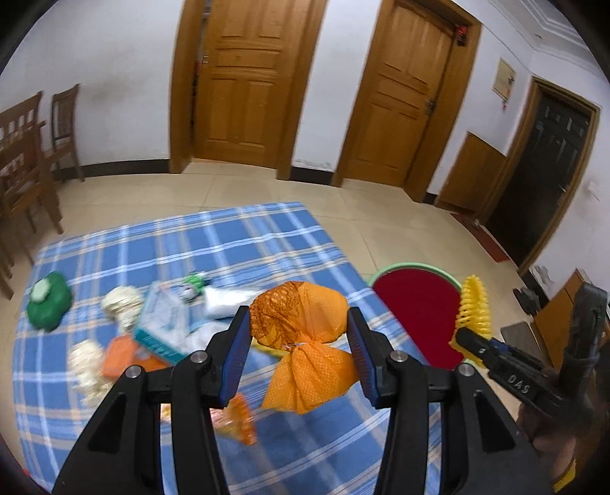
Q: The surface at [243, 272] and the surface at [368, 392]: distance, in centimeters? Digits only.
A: 26.9
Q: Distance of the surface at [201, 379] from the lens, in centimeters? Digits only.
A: 6.3
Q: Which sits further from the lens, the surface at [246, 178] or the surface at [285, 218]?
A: surface at [246, 178]
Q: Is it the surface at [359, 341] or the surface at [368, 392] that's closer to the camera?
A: surface at [368, 392]
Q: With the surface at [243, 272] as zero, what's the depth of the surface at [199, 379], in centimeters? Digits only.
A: -25.1
